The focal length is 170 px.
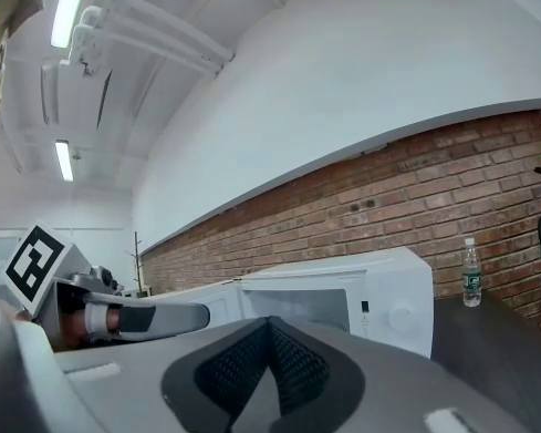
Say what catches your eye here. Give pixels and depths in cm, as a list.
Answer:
- round knob (402, 317): 17.7 cm

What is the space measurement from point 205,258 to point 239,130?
110.5cm

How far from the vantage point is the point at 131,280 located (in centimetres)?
310.1

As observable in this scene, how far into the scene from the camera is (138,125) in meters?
2.010

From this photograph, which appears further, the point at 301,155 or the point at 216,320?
the point at 301,155

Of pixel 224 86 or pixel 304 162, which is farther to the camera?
pixel 224 86

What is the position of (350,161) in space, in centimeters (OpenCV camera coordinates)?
(37.6, -27.0, 74.4)

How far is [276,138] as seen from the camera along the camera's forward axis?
85.9 centimetres

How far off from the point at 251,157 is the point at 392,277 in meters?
0.914

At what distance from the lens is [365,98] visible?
1.929 feet

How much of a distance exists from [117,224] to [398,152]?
197.42 inches

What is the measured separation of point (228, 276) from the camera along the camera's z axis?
4.033 feet

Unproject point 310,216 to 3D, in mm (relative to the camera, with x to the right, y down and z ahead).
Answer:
(206, -2, 855)

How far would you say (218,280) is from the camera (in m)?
1.306

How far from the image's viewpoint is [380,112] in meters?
0.553

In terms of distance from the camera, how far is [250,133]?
98.1 cm

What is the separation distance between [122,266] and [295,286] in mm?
4581
